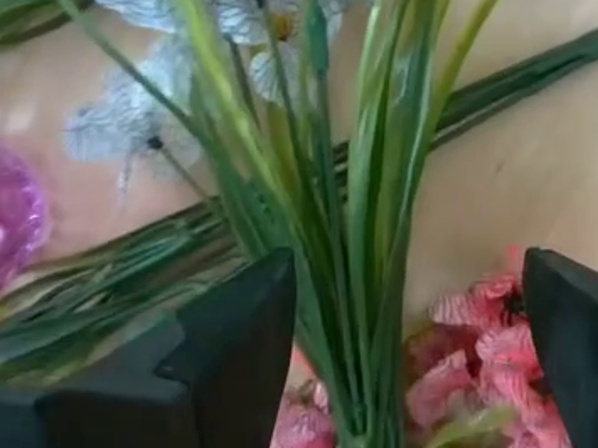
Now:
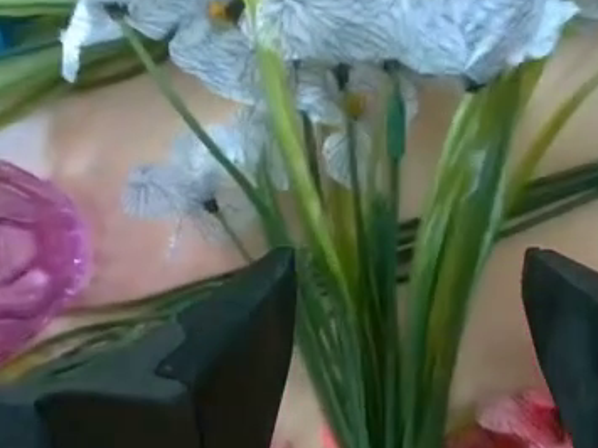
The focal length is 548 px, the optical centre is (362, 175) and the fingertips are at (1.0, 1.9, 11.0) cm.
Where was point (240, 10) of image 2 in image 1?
out of view
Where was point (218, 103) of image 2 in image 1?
[141, 35]
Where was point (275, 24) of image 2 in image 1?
out of view
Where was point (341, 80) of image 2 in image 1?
out of view
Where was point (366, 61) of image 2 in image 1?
out of view
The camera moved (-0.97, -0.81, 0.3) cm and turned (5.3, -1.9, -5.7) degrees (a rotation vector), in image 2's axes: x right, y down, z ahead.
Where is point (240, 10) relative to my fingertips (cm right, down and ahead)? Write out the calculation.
Same point in image 1: out of view, so can't triangulate
Depth by eye ≈ 11.5 cm
Right of the camera = (x - centre x) * depth / focal length = (240 - 362) * 11.5 / 548 = -2.6 cm
Down from the camera = (y - centre y) * depth / focal length = (10 - 175) * 11.5 / 548 = -3.5 cm
Offset = (right, down, depth) - fingertips = (-2.6, -3.5, 11.5) - (1.0, 1.9, 11.0) = (-3.6, -5.4, 0.5) cm
Between the fingers? no
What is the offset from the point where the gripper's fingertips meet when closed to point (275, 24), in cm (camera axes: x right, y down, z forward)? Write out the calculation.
Same point in image 1: out of view, so can't triangulate
Depth by eye ≈ 10.4 cm
Right of the camera = (x - centre x) * depth / focal length = (275 - 362) * 10.4 / 548 = -1.7 cm
Down from the camera = (y - centre y) * depth / focal length = (24 - 175) * 10.4 / 548 = -2.9 cm
Offset = (right, down, depth) - fingertips = (-1.7, -2.9, 10.4) - (1.0, 1.9, 11.0) = (-2.7, -4.8, -0.6) cm
Between the fingers? no
